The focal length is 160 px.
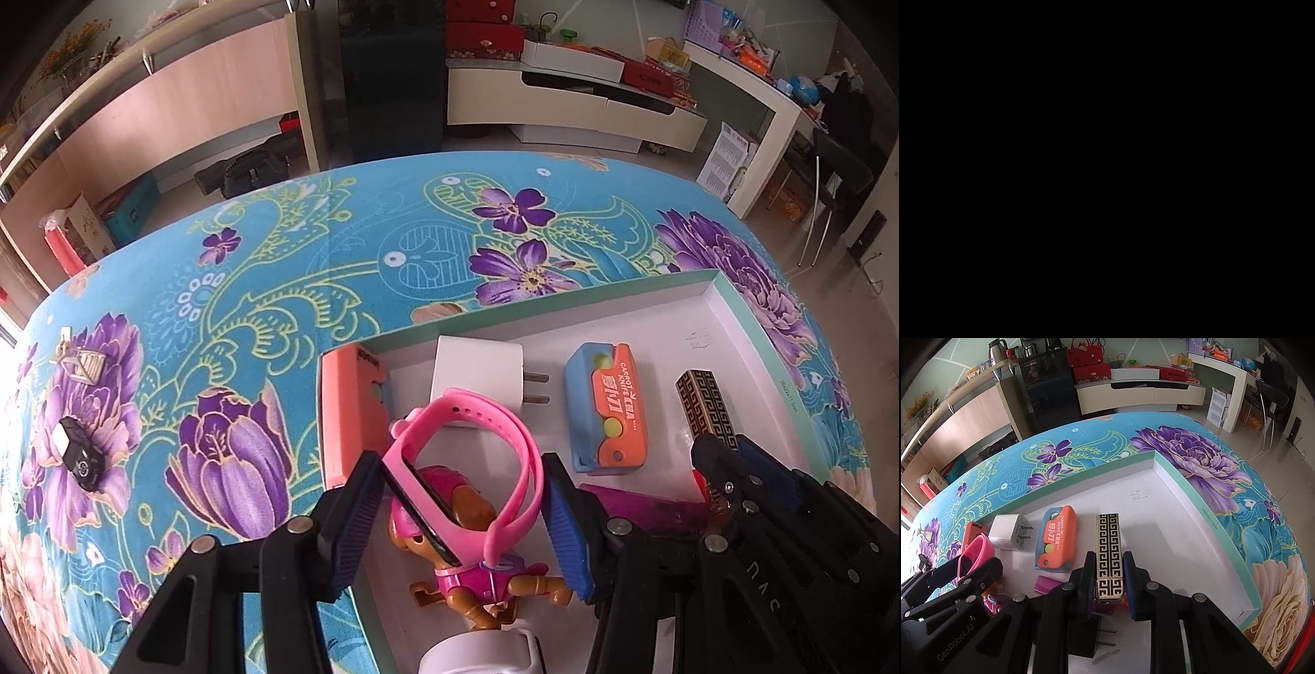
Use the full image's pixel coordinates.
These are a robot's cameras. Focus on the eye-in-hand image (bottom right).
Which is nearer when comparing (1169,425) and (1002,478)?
(1002,478)

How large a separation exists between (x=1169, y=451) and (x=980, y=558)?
0.953ft

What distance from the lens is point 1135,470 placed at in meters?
0.210

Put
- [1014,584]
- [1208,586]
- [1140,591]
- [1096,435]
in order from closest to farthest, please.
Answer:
[1140,591] < [1208,586] < [1014,584] < [1096,435]

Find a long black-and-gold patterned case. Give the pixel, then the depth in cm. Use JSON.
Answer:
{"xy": [1109, 544], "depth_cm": 12.0}

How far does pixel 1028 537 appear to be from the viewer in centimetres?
16.6

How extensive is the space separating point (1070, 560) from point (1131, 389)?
135.5 cm

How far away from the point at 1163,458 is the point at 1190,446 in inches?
4.07

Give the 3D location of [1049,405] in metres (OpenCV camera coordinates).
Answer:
(-0.415, -0.803, 0.884)

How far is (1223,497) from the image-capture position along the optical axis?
0.578 ft

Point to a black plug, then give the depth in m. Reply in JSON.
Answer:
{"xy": [1087, 634], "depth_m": 0.095}

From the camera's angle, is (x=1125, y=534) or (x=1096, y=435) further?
(x=1096, y=435)

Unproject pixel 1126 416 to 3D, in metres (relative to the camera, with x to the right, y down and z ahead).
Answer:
(0.044, -0.223, 0.304)

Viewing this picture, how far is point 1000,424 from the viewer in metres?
0.961

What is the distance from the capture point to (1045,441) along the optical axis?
0.283m

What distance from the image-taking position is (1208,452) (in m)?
0.228

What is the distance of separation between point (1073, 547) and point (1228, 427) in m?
1.770

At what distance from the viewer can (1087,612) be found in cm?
6.5

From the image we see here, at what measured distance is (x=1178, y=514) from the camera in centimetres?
17.3

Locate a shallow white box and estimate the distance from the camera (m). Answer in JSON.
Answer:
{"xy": [1180, 519], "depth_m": 0.170}
